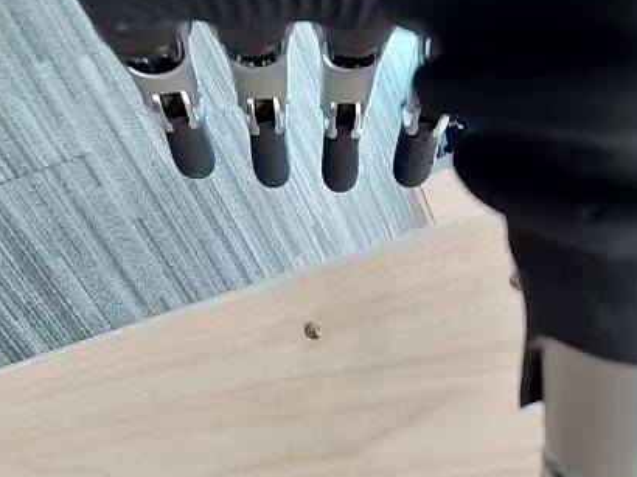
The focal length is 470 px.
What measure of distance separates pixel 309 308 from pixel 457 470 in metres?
0.092

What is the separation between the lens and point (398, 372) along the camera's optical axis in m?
0.194

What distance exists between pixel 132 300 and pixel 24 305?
0.209 meters

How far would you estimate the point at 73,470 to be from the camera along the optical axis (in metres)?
0.304

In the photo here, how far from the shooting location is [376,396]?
20.0 cm

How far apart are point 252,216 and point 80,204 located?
1.818ft

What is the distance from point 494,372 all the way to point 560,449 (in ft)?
0.389

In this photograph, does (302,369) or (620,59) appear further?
(302,369)

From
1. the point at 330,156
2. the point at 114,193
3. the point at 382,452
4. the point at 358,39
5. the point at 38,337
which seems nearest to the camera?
the point at 358,39

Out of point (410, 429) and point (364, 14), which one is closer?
point (364, 14)

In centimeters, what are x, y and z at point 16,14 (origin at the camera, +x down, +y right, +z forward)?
(-41.5, -56.3, 91.3)

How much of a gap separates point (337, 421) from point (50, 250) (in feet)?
2.542

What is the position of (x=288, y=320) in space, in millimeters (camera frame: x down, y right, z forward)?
(37, -14, 211)

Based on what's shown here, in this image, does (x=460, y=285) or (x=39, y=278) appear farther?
(x=39, y=278)

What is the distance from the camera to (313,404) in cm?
21.5

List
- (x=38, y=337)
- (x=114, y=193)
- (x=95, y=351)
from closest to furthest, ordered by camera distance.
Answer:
1. (x=95, y=351)
2. (x=38, y=337)
3. (x=114, y=193)

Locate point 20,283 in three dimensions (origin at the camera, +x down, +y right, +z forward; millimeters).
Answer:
(73, -477, 760)

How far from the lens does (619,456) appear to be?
5.8cm

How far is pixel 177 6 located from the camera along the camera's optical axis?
7.8cm

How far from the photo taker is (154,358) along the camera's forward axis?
0.251m

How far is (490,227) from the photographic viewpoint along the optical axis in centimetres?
16.8

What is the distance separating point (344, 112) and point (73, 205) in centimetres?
86.5

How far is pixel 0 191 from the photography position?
0.780 metres
